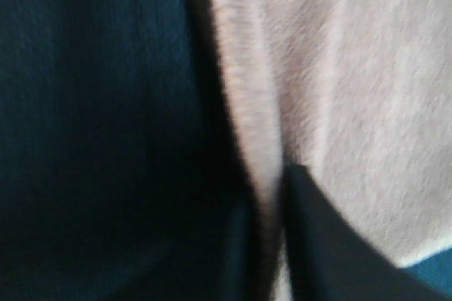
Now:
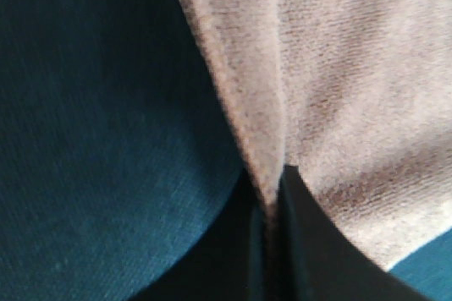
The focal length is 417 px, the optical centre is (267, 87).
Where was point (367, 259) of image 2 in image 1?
on the gripper
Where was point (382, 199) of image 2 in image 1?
out of view
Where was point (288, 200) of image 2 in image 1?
on the gripper
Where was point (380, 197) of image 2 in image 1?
out of view
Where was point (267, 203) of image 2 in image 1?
on the gripper
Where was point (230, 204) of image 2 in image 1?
on the gripper
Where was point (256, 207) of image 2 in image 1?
on the gripper
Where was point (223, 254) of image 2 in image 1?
on the gripper
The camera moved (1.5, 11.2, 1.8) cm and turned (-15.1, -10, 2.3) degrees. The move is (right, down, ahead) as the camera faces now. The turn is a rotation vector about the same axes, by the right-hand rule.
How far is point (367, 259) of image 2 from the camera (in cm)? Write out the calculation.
Match in image 1: it moves with the camera, so can't triangulate
Depth ≈ 7.4 cm
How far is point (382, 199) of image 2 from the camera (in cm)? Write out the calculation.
Match in image 1: out of view, so can't triangulate
Depth ≈ 16.3 cm
